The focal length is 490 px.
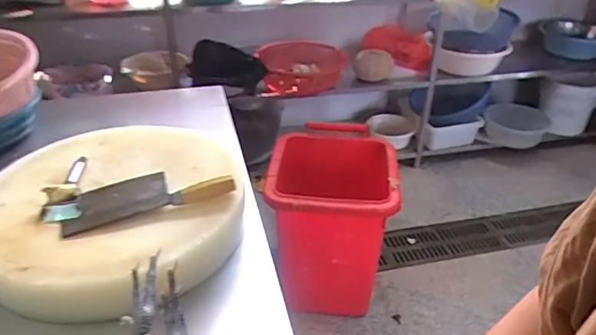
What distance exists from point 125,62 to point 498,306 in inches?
71.88

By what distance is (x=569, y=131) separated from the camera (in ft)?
7.781

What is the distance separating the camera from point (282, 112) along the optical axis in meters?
2.245

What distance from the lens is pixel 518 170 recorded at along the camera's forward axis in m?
2.249

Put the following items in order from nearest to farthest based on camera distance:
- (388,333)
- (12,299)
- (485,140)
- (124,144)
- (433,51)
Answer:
1. (12,299)
2. (124,144)
3. (388,333)
4. (433,51)
5. (485,140)

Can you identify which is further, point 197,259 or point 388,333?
point 388,333

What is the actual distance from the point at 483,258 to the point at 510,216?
0.306 metres

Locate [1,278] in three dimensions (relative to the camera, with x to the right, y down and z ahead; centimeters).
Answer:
(-38.4, 14.4, 63.8)

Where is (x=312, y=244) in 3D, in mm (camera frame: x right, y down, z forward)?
(45, 232, 1476)

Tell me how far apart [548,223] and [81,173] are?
1818 millimetres

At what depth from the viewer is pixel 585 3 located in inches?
85.56

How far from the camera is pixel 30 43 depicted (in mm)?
1084

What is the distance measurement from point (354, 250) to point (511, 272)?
0.714m

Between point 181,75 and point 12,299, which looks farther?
point 181,75

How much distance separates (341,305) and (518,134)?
4.120 feet

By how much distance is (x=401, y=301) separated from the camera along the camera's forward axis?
172.8 centimetres

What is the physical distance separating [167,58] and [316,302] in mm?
1234

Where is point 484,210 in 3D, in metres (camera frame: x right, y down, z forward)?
(0.783, 0.179, 2.068)

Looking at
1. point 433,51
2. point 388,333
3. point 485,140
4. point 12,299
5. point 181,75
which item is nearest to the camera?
point 12,299

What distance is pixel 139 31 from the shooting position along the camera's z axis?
2681mm

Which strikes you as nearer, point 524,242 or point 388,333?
point 388,333

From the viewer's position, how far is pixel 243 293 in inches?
29.14

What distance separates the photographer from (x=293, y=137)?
5.106 feet
